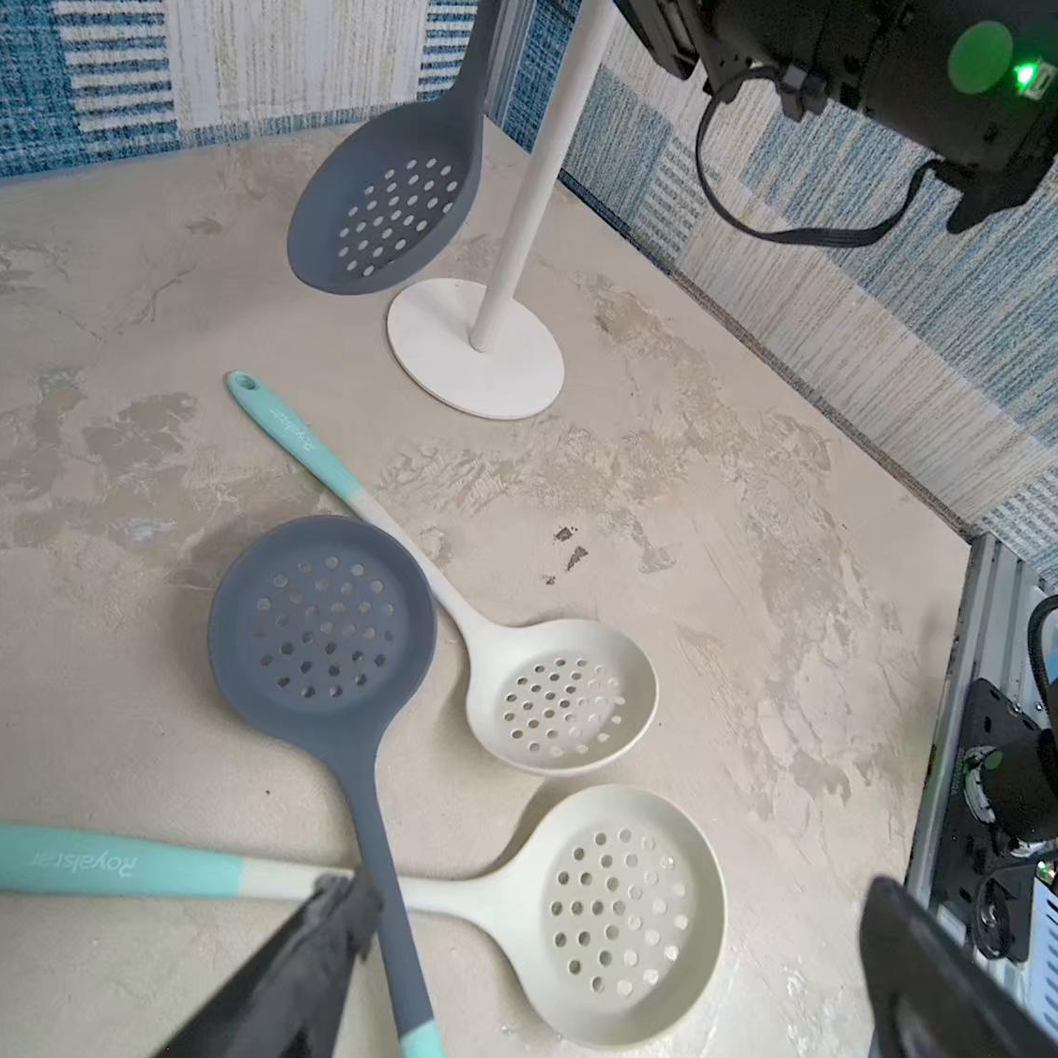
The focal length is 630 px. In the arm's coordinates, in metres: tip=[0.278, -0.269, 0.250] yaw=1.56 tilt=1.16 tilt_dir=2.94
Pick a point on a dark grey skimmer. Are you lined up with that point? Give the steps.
Dark grey skimmer: pixel (322, 624)
Spot straight below the gripper: (406, 1002)
Gap right in the picture ≈ -0.069 m
Gap up in the picture ≈ 0.145 m
Picture right, in the arm's axes = (cos(yaw), sin(yaw)) = (cos(1.56), sin(1.56)) = (0.011, 1.000)
Picture up, in the arm's axes = (-sin(yaw), cos(yaw)) = (-1.000, 0.011)
Move = gap right · picture right + gap up · picture up = -0.069 · (0.011, 1.000) + 0.145 · (-1.000, 0.011) = (-0.146, -0.067) m
Goal = tip + move = (0.278, -0.269) + (-0.146, -0.067) = (0.132, -0.336) m
Distance to move = √((-0.146)² + (-0.067)²) = 0.161 m
Lined up (within 0.02 m)? 0.161 ≥ 0.02, so no
